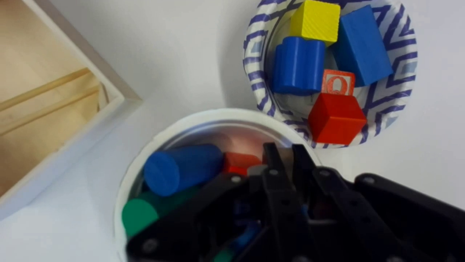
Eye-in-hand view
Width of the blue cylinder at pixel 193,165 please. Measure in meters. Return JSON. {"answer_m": 0.027}
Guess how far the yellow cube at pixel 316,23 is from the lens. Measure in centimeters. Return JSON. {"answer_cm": 21.1}
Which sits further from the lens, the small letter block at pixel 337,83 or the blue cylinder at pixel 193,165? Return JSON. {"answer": "small letter block"}
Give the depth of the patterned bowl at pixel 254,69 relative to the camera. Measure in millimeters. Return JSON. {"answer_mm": 206}
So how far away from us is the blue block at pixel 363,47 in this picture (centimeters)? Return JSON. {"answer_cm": 21.9}
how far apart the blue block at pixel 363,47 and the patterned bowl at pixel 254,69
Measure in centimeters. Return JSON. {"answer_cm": 9.3}
